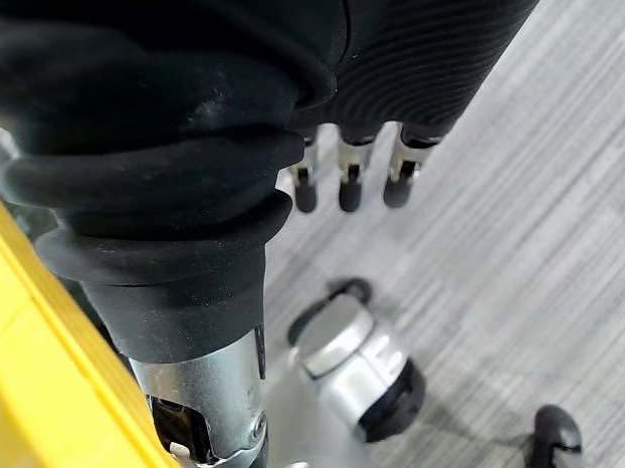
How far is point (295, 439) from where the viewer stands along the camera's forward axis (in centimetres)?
20.0

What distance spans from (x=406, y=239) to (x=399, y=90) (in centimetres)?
51.4

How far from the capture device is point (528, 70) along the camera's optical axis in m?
0.580

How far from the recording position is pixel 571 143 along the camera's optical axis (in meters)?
0.560

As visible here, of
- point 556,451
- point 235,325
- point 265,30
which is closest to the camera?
point 265,30

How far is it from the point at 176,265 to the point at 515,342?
65.8 centimetres

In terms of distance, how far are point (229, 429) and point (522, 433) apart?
673 millimetres

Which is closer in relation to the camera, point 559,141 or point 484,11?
point 484,11

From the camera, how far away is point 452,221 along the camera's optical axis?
574 millimetres

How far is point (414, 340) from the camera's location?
56.2 cm

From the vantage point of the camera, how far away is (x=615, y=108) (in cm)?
55.4

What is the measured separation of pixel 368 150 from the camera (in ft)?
0.511

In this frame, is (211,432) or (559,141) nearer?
(211,432)

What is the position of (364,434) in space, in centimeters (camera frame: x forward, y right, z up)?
(23.8, 4.1, -16.0)

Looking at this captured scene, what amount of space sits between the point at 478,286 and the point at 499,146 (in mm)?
263

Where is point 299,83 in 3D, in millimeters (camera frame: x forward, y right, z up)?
(65, -3, 31)

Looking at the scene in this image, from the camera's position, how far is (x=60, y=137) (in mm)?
48

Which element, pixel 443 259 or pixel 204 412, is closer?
pixel 204 412

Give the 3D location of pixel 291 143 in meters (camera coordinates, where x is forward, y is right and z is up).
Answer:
(0.068, -0.005, 0.020)

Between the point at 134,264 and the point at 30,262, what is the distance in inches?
28.72

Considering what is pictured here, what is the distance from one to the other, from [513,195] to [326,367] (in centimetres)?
51.5

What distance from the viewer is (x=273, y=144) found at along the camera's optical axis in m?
0.062

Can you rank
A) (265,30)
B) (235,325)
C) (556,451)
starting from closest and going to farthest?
1. (265,30)
2. (235,325)
3. (556,451)
